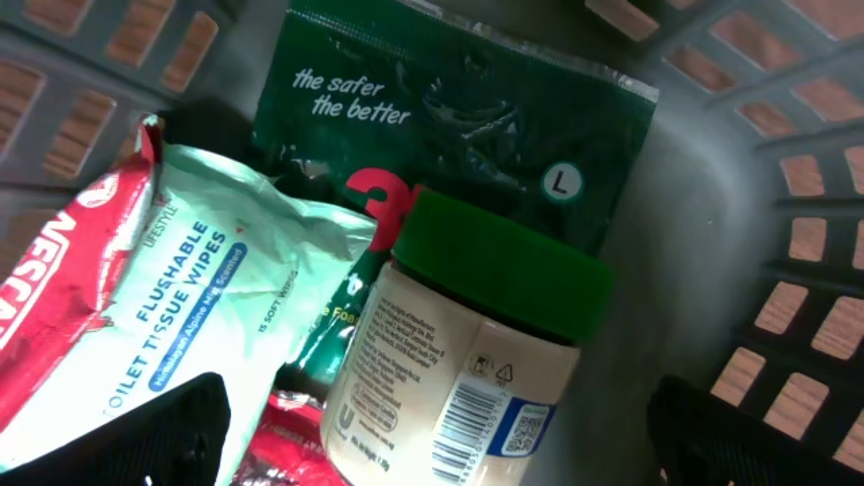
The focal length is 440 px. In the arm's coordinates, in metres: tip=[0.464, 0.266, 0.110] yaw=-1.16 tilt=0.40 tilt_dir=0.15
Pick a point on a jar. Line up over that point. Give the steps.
Jar: at (465, 353)
Spot straight below the gripper: (425, 376)
Offset right in the picture ≈ 0.009 m
Offset up in the picture ≈ 0.006 m
Picture right, in the arm's axes = (cos(yaw), sin(yaw)) = (cos(-1.16), sin(-1.16)) = (0.399, -0.917)
Picture up, in the arm's axes = (-sin(yaw), cos(yaw)) = (0.917, 0.399)
Move = offset right · picture right + offset up · picture up = 0.009 · (0.399, -0.917) + 0.006 · (0.917, 0.399) = (0.009, -0.006) m
Goal = tip + move = (0.464, 0.266) + (0.009, -0.006) = (0.473, 0.260) m
Length of the move = √(0.009² + (-0.006)²) = 0.011 m
Already lined up (within 0.02 m)? 0.011 < 0.02, so yes
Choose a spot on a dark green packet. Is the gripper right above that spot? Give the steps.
Dark green packet: at (459, 122)
Spot straight below the gripper: (425, 376)
Offset right in the picture ≈ 0.017 m
Offset up in the picture ≈ 0.073 m
Picture right, in the arm's axes = (cos(yaw), sin(yaw)) = (cos(-1.16), sin(-1.16)) = (0.399, -0.917)
Picture up, in the arm's axes = (-sin(yaw), cos(yaw)) = (0.917, 0.399)
Move = offset right · picture right + offset up · picture up = 0.017 · (0.399, -0.917) + 0.073 · (0.917, 0.399) = (0.074, 0.014) m
Goal = tip + move = (0.464, 0.266) + (0.074, 0.014) = (0.538, 0.280) m
Length of the move = √(0.074² + 0.014²) = 0.075 m
Lined up (within 0.02 m)? 0.075 ≥ 0.02, so no
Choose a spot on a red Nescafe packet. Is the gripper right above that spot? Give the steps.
Red Nescafe packet: at (41, 365)
Spot straight below the gripper: (425, 376)
Offset right in the picture ≈ -0.102 m
Offset up in the picture ≈ -0.002 m
Picture right, in the arm's axes = (cos(yaw), sin(yaw)) = (cos(-1.16), sin(-1.16)) = (0.399, -0.917)
Picture up, in the arm's axes = (-sin(yaw), cos(yaw)) = (0.917, 0.399)
Move = offset right · picture right + offset up · picture up = -0.102 · (0.399, -0.917) + (-0.002) · (0.917, 0.399) = (-0.043, 0.093) m
Goal = tip + move = (0.464, 0.266) + (-0.043, 0.093) = (0.421, 0.359) m
Length of the move = √((-0.043)² + 0.093²) = 0.102 m
Lined up (within 0.02 m)? 0.102 ≥ 0.02, so no
